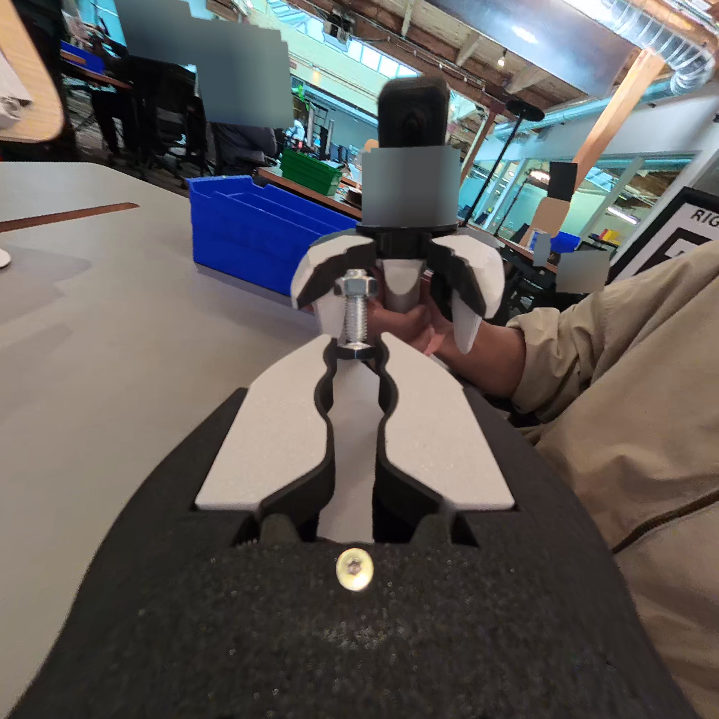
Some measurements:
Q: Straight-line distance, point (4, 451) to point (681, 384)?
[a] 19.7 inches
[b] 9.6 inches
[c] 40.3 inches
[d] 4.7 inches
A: a
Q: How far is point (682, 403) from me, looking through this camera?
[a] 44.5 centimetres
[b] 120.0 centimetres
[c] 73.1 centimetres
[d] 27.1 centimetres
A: d
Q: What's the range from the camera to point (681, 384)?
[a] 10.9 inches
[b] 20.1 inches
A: a
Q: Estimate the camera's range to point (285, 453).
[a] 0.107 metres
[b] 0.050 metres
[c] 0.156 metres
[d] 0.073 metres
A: d
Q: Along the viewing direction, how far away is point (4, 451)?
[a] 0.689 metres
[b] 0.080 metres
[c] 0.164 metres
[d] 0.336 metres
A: c
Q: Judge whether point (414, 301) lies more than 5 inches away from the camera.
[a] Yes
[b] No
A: a
